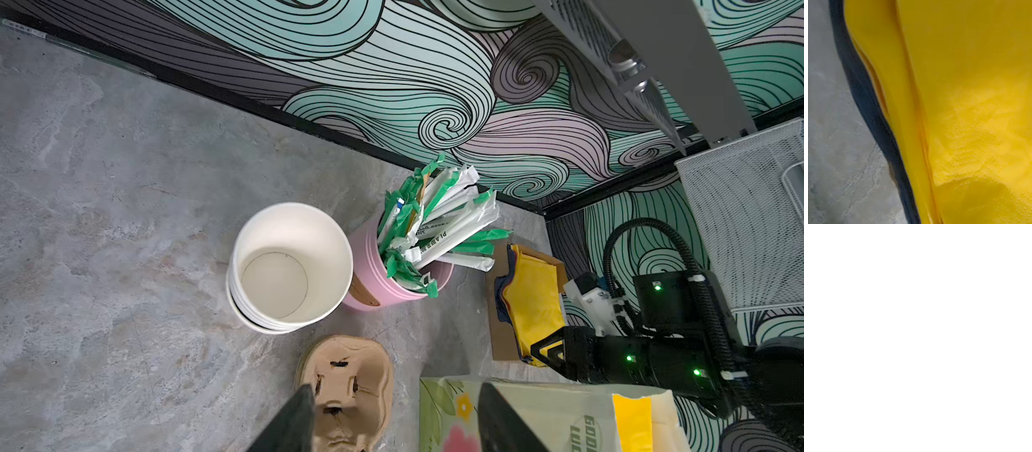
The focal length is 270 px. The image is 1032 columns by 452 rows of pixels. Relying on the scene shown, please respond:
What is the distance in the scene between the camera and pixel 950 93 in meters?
0.113

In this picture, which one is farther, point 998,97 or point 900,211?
point 900,211

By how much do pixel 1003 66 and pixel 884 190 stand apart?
4.24 inches

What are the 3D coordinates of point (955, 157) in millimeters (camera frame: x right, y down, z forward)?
(16, 19, 115)

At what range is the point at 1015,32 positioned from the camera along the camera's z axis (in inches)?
4.18

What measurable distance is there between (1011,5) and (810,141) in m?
0.133

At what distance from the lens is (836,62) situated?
0.161m

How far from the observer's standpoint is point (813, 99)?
6.58 inches

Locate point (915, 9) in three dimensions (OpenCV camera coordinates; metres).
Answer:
(-0.001, -0.036, 0.109)

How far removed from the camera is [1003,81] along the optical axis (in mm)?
111

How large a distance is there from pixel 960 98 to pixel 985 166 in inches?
1.22

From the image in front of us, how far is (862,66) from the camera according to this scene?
0.109 meters

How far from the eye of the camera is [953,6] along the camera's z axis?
4.23 inches

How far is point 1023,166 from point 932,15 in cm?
7.2

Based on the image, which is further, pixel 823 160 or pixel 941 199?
pixel 823 160

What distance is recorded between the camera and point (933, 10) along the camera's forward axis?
10.8 centimetres

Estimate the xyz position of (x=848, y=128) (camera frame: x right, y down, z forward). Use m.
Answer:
(-0.041, 0.010, 0.168)

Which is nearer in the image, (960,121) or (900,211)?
(960,121)

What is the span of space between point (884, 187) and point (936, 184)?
6.7 cm

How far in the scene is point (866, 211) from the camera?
17.8 centimetres
